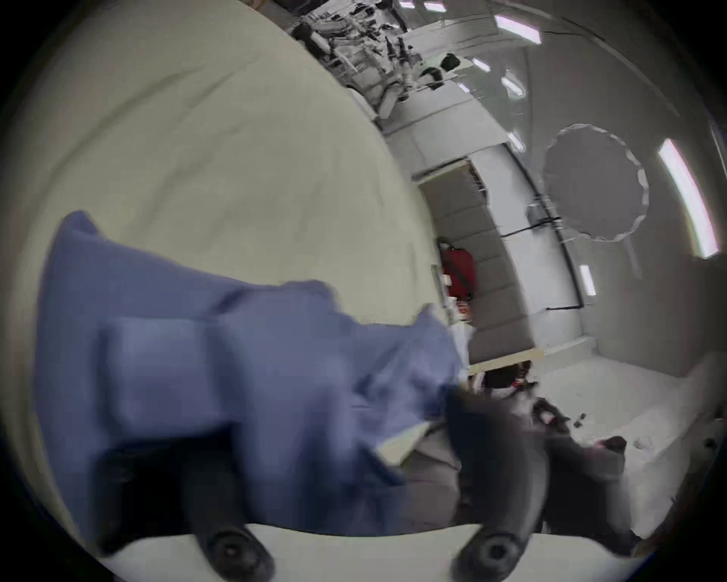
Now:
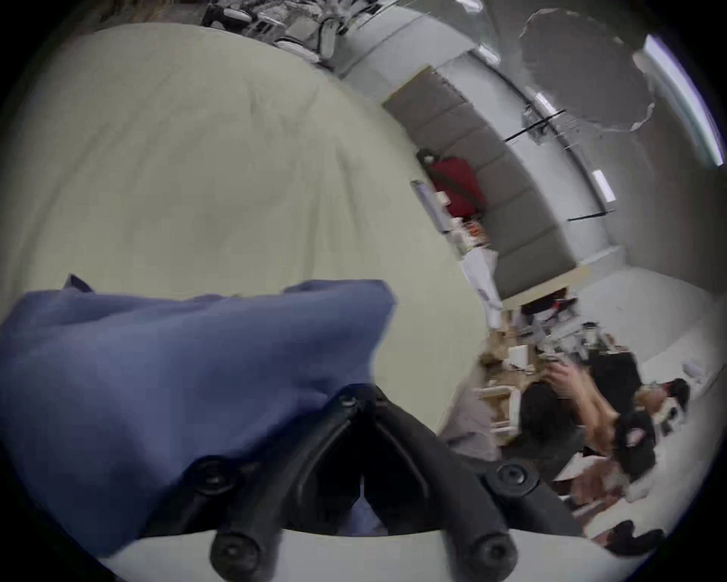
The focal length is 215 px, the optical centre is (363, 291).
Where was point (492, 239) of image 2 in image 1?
[473, 317]
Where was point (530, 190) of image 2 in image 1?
[512, 286]
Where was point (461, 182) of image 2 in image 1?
[463, 270]
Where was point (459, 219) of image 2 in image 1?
[454, 298]
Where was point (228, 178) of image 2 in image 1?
[385, 259]
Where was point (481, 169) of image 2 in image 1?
[480, 263]
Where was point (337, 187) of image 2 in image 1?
[410, 271]
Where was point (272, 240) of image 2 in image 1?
[399, 298]
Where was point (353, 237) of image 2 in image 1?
[416, 303]
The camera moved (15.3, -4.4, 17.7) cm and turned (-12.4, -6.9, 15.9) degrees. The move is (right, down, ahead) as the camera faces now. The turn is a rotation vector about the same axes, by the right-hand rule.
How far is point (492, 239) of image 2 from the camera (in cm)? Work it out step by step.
Match in image 1: (473, 317)
Lens distortion: too large to triangulate
Depth by eye ~ 68.2 cm
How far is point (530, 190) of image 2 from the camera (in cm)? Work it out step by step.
Match in image 1: (512, 286)
Lens distortion: too large to triangulate
Depth by eye ~ 55.6 cm
